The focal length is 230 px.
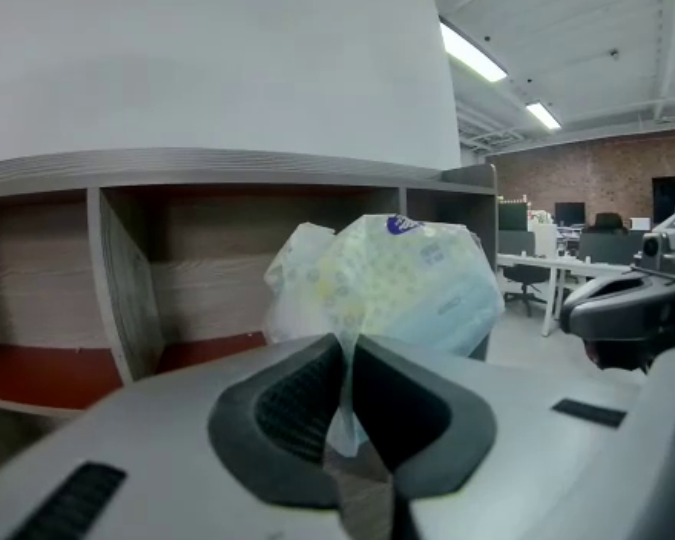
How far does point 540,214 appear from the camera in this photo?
2320 mm

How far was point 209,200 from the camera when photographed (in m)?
0.28

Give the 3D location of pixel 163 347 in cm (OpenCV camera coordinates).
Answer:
(-23.6, 11.4, 27.7)

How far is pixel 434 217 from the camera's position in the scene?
477 mm

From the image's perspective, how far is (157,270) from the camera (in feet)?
0.88

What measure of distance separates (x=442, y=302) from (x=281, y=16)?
0.48 m

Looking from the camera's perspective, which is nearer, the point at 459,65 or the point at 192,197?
the point at 192,197

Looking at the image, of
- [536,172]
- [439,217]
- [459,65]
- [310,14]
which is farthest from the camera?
[536,172]

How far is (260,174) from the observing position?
7.25 inches

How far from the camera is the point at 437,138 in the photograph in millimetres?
451

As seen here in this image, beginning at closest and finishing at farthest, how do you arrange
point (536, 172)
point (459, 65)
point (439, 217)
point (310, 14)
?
point (310, 14), point (439, 217), point (459, 65), point (536, 172)

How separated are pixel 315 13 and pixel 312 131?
24.8 cm

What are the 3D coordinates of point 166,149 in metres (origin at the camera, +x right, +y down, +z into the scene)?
(-0.225, -0.147, 0.235)

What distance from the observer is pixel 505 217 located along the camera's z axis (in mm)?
2073

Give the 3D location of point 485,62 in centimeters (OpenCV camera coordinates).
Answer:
(119.3, -160.1, 117.3)

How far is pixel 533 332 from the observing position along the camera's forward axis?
2.11 meters

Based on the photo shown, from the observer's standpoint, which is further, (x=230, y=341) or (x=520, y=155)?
(x=520, y=155)

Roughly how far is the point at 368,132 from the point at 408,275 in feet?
1.15

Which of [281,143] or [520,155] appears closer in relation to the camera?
[281,143]

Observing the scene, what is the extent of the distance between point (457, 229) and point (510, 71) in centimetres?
337.7

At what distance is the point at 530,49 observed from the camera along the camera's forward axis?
1.25 meters

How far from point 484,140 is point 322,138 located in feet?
16.48

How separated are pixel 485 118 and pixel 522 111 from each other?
65.5cm
